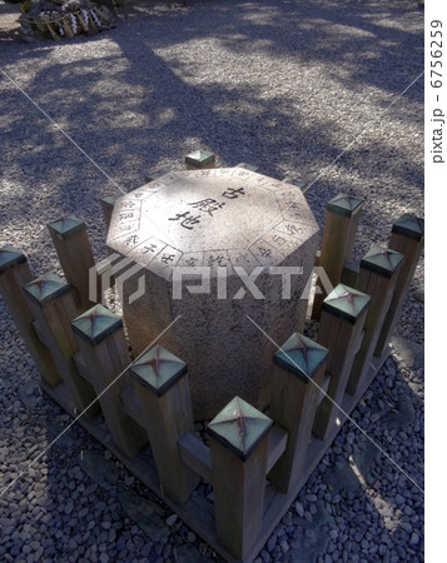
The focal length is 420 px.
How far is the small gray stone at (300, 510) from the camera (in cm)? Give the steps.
Opposite edges: (296, 501), (302, 517)
Real span ~ 8.3 cm
Span in pixels = sqrt((302 - 296)**2 + (517 - 501)**2) = 17 px
Distance = focal length * real span / span in pixels = 420 * 8.3 / 17 = 205.1 cm
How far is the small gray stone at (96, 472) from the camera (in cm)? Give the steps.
Opposite edges: (79, 454), (117, 482)
Real span ~ 25.7 cm
Span in pixels = sqrt((117 - 79)**2 + (482 - 454)**2) = 47 px
Distance = focal length * real span / span in pixels = 420 * 25.7 / 47 = 229.7 cm
